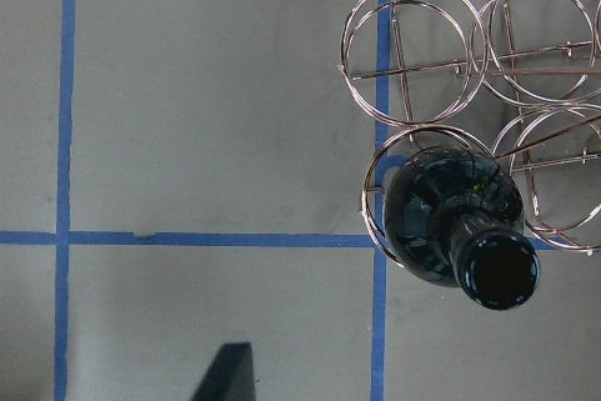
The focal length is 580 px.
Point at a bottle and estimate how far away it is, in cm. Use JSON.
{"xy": [452, 210], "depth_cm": 25.4}
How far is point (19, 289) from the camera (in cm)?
44.2
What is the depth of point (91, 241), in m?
0.444
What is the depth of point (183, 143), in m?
0.445
